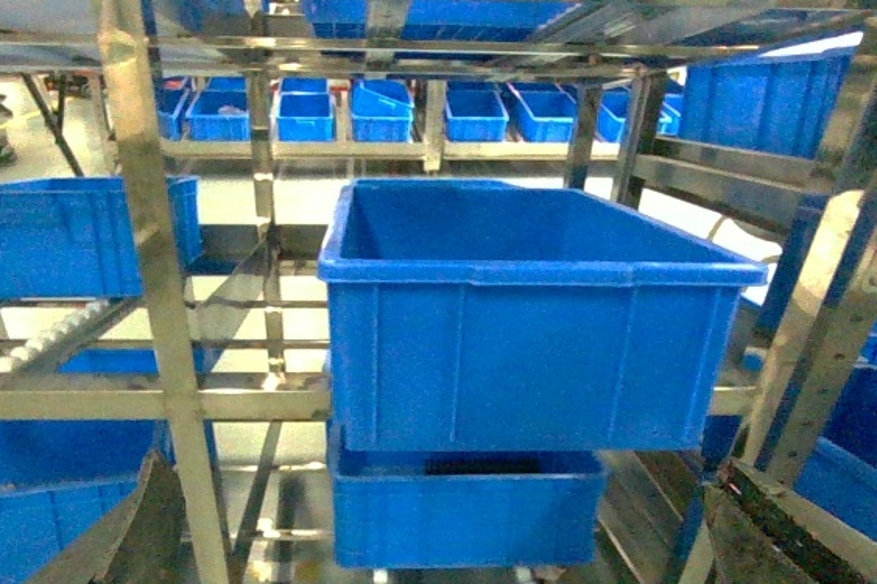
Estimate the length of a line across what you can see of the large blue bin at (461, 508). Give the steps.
Real span ~ 42.6 cm
Edge pixels: (334, 496), (594, 522)
Span in the image = sqrt((594 - 334)**2 + (522 - 496)**2) = 261 px
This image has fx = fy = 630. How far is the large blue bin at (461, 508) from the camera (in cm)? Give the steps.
Distance = focal length * real span / span in the image = 630 * 42.6 / 261 = 102.8 cm
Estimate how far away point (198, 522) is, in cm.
77.8
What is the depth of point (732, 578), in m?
0.09
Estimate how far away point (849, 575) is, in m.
0.07
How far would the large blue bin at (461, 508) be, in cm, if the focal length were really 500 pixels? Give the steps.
Distance = focal length * real span / span in the image = 500 * 42.6 / 261 = 81.6 cm
